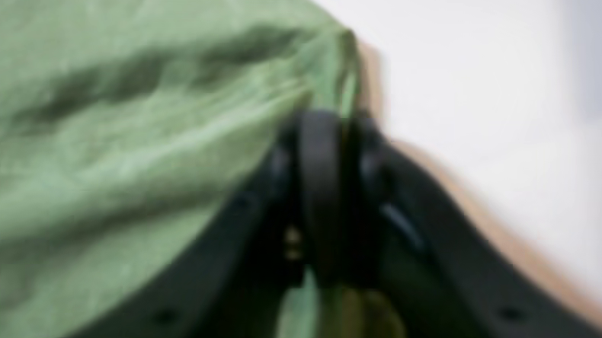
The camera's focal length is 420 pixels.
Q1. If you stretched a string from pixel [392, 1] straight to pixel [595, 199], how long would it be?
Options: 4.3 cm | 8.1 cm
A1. 8.1 cm

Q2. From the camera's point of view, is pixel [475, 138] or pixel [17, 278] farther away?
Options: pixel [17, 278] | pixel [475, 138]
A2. pixel [17, 278]

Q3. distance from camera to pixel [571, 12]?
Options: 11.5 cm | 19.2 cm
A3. 11.5 cm

